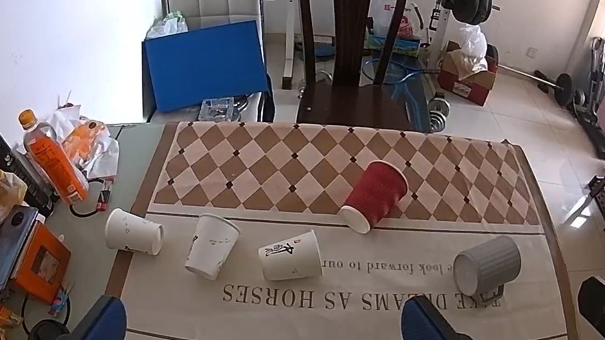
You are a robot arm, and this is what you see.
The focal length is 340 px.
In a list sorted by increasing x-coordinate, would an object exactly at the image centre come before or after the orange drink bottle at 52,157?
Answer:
after
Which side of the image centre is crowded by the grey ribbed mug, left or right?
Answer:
right
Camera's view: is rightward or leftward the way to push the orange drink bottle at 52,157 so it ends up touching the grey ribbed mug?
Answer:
rightward
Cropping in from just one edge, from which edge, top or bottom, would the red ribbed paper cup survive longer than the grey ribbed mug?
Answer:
bottom
